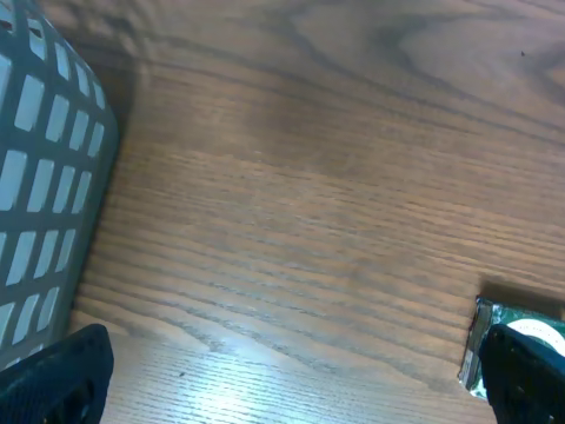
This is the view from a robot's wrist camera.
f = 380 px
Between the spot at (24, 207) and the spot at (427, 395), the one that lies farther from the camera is the spot at (427, 395).
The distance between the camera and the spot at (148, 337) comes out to 27.9 cm.
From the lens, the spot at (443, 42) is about 28.5 cm away.
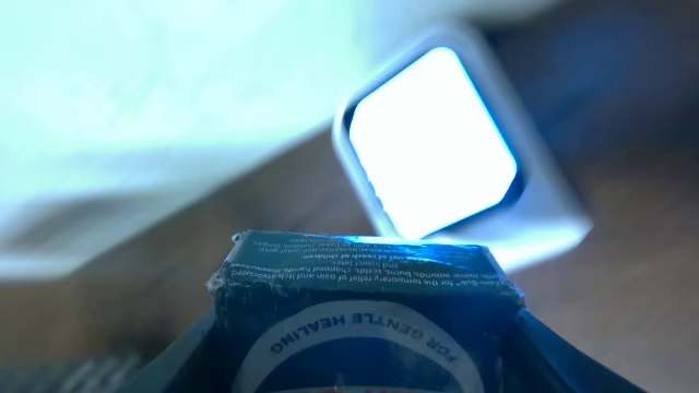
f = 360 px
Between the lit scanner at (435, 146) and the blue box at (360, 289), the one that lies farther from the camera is the lit scanner.
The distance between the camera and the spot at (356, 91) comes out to 18.8 cm.
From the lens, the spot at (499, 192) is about 15.6 cm away.
